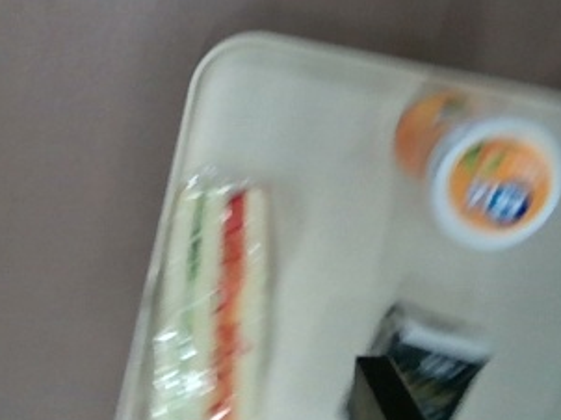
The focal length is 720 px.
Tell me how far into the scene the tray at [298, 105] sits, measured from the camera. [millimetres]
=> 376 mm.
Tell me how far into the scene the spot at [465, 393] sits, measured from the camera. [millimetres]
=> 412 mm.
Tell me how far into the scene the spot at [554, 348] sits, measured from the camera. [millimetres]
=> 439 mm.
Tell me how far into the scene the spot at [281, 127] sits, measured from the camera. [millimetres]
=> 380 mm.
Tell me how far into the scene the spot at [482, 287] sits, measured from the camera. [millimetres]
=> 423 mm.
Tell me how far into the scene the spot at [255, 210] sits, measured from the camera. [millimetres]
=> 385 mm.
